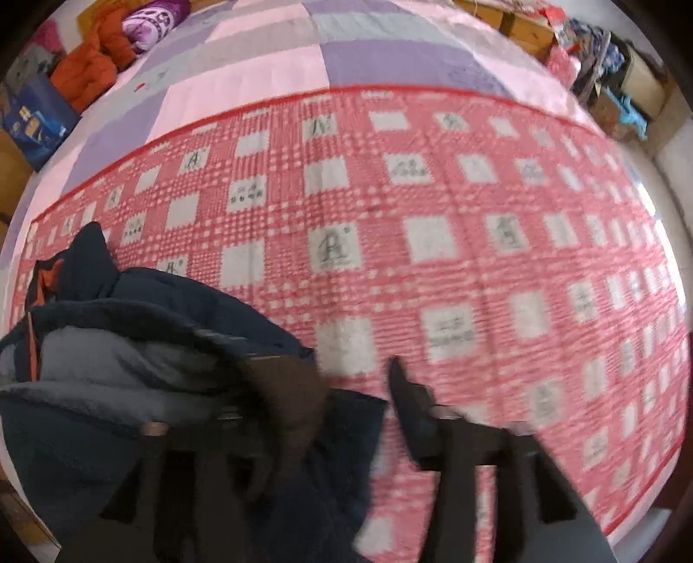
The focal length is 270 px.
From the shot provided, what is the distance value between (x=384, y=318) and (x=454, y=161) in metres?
0.191

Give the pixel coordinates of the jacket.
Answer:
(129, 311)

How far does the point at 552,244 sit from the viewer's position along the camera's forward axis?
0.217 metres

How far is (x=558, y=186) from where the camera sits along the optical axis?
241 mm

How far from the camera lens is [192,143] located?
276 millimetres

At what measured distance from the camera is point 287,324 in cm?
20.4

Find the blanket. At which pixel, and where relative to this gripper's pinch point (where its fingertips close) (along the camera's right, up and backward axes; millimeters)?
(476, 260), offset (119, 65, -85)

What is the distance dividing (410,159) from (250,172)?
169 millimetres

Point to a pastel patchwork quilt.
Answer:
[347,56]

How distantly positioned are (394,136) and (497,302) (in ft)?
0.678

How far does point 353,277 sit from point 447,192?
0.130 meters

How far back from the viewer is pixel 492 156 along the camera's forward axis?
251 millimetres

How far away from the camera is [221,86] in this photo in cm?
33.1

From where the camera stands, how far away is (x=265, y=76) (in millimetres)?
325

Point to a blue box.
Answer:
(37,121)

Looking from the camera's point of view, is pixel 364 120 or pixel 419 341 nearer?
pixel 419 341

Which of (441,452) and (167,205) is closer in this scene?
(441,452)

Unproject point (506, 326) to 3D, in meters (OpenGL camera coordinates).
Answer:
(0.142, -0.029, -0.195)

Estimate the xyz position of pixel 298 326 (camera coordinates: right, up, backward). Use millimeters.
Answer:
(-32, -27, -203)

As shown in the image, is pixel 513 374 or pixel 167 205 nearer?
pixel 513 374

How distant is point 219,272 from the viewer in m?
0.218
